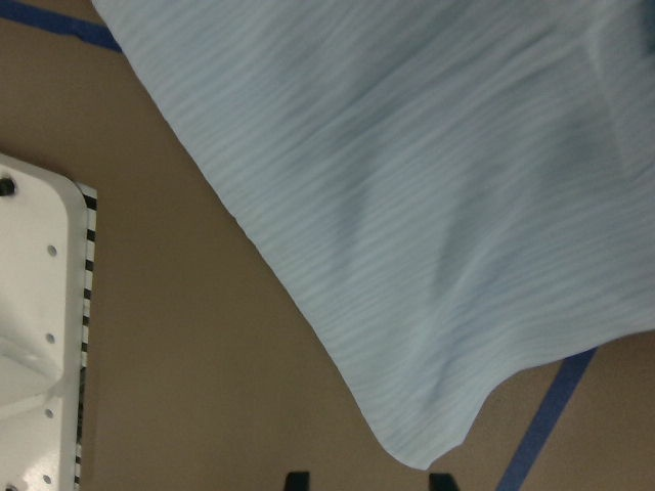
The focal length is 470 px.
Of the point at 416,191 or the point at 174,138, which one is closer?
the point at 416,191

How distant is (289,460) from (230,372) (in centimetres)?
6.3

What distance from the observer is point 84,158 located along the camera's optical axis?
0.834 feet

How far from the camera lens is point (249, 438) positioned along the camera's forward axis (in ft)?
0.919

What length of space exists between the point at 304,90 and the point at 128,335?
7.20 inches

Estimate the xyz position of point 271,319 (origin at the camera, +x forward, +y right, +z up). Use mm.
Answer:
(251, -30, -40)

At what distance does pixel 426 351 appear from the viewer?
215mm

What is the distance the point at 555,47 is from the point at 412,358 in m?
0.139

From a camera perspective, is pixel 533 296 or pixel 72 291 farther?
pixel 72 291

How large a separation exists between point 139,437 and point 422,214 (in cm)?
23.8

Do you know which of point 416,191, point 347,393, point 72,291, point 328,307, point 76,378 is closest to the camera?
point 416,191

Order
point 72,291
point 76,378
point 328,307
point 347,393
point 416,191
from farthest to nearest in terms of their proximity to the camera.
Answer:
point 76,378, point 72,291, point 347,393, point 328,307, point 416,191

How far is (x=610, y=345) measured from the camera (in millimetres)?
207

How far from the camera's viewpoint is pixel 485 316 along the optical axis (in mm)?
208

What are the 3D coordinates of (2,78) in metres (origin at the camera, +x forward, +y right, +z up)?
(0.253, -0.176, 0.089)

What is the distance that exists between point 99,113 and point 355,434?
0.217 metres

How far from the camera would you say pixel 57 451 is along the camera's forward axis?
32.1cm

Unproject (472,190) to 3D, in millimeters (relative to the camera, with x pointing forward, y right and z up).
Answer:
(192, 58, 22)

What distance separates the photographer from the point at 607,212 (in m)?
0.185

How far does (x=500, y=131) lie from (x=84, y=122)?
0.206 metres

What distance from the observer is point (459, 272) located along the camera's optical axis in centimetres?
20.3

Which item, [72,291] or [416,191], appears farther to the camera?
[72,291]

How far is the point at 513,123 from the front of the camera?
183 mm
